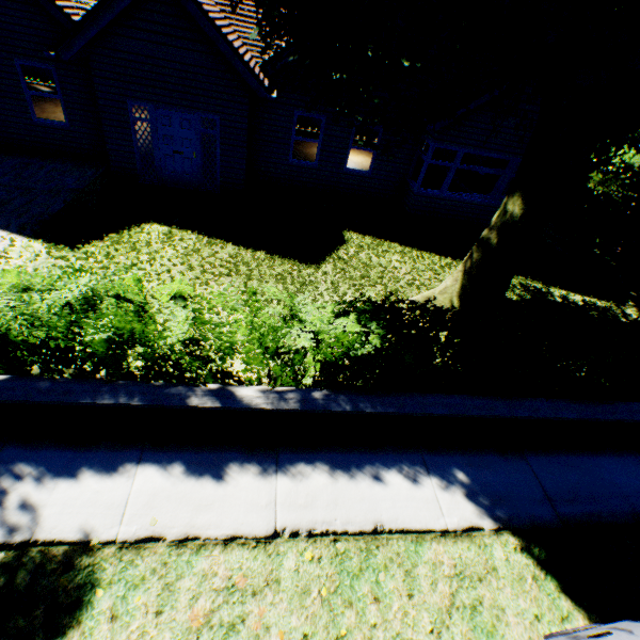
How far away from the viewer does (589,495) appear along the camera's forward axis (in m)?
5.30

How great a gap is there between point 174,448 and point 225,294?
2196 mm

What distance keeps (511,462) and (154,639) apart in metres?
5.18

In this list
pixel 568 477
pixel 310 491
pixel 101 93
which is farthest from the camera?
pixel 101 93

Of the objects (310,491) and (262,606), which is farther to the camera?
(310,491)

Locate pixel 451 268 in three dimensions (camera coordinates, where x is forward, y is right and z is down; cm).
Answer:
(1022, 388, -153)

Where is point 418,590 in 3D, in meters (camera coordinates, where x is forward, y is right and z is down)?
(3.92, 1.12, 3.08)

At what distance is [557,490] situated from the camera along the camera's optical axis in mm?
5259

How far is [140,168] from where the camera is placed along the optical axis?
10638mm

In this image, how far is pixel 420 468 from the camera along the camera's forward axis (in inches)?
200

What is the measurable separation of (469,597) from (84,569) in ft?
13.9

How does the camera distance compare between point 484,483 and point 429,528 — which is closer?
point 429,528

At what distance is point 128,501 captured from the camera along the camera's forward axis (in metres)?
4.00

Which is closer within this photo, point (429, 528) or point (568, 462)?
point (429, 528)

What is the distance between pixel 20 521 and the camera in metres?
3.65

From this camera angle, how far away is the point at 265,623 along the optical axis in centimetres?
344

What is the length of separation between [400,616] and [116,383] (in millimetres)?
4271

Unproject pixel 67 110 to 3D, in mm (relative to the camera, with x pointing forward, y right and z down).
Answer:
(10354, -7824, -6489)

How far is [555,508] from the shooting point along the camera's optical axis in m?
5.03

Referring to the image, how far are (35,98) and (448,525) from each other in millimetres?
22485

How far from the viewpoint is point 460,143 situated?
36.6ft

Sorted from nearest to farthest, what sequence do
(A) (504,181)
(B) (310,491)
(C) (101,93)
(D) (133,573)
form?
1. (D) (133,573)
2. (B) (310,491)
3. (C) (101,93)
4. (A) (504,181)

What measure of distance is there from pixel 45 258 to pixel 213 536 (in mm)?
6834
